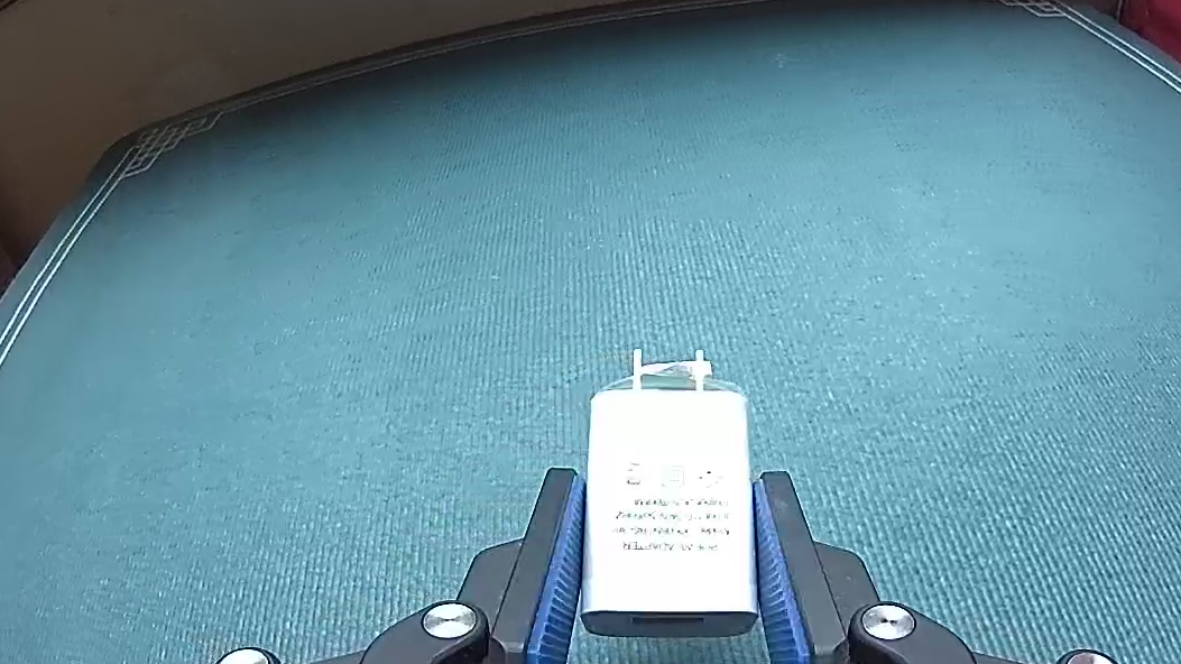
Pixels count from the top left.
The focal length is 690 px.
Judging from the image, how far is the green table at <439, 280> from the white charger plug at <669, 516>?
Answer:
16.3 cm
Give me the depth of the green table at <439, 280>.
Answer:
24.4 cm
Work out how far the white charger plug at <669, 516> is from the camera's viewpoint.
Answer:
11.1 cm
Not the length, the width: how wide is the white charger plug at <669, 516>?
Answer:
2.8 cm
